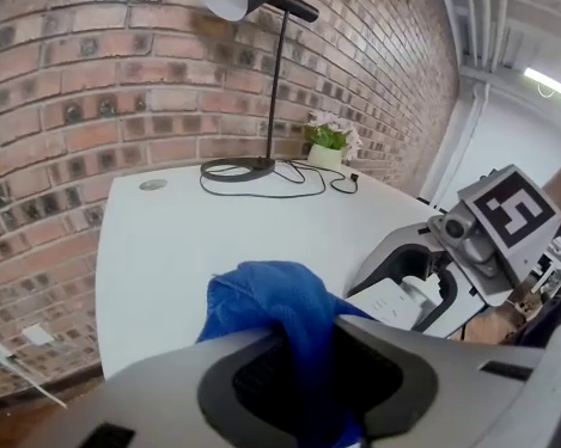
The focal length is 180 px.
**Is the cloth at (272, 305) more than 5.5 centimeters from where the picture was taken?**
Yes.

**Range to point (450, 115) in centimetres?**
Approximately 189.0 centimeters.

**Is point (322, 229) more distant from the camera than 36 centimeters?**
No.

**depth of point (218, 320)
Report lengths in centimetres.**
Approximately 10.1 centimeters.

**Tell me the distance from the viewpoint to point (287, 331). Report lengths in centimetres.**
Approximately 8.8 centimeters.

**How far back from point (165, 185) is point (441, 109) along the optical axis in centimetres?**
Approximately 115.2 centimeters.

**Could you work out the distance between the cloth at (272, 305) and point (441, 109) in centimetres?**
Approximately 288.0 centimeters.

